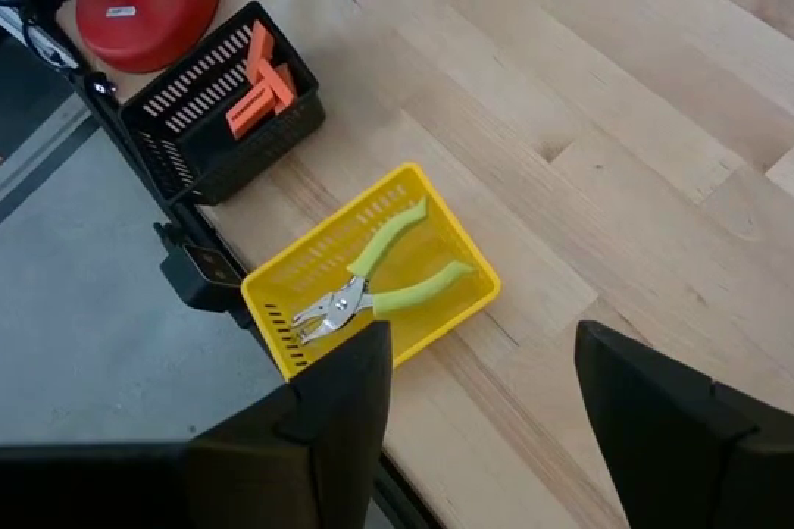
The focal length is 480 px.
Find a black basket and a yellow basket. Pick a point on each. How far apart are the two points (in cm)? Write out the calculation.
Black basket: at (177, 122), depth ≈ 43.2 cm
Yellow basket: at (305, 272), depth ≈ 35.8 cm
Gap in the image plane ≈ 19.3 cm
Depth gap = 43.2 - 35.8 = 7.4 cm
Total distance = √(gap in the image plane² + depth gap²) = √(19.3² + 7.4²) = 20.7 cm
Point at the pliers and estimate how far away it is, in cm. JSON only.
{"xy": [337, 307], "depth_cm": 33.4}
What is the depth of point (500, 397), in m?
0.337
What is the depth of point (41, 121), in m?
0.493
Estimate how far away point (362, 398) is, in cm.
7.9
